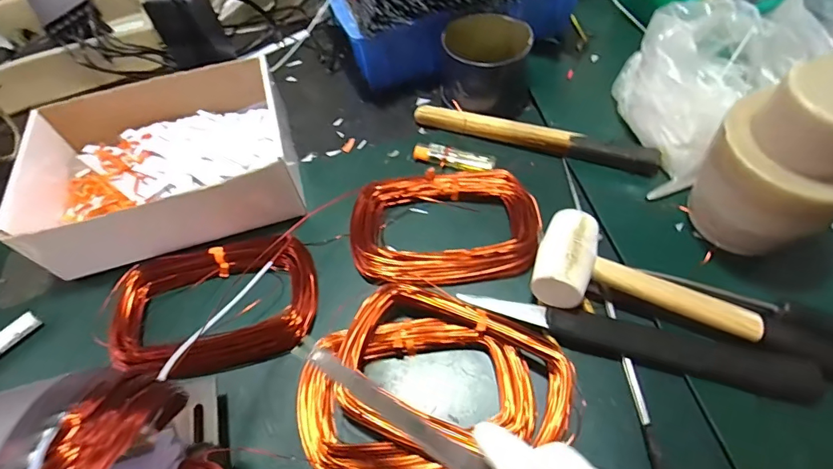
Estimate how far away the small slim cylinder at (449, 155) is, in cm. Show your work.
Opposite edges: (413, 149), (495, 167)
Real span across the view ≈ 8.9 cm
Apparent span = √((495 - 413)² + (167 - 149)²) = 84 px
Focal length ≈ 440 px
Depth = focal length × real span / apparent span = 440 × 8.9 / 84 = 46.6 cm
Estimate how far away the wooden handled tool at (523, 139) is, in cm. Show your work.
Opposite edges: (414, 112), (659, 164)
Real span across the view ≈ 26.6 cm
Apparent span = √((659 - 414)² + (164 - 112)²) = 250 px
Depth = focal length × real span / apparent span = 440 × 26.6 / 250 = 46.8 cm
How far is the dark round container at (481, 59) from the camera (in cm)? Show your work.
Opposite edges: (489, 13), (489, 115)
Real span across the view ≈ 11.5 cm
Apparent span = 115 - 13 = 102 px
Depth = focal length × real span / apparent span = 440 × 11.5 / 102 = 49.6 cm
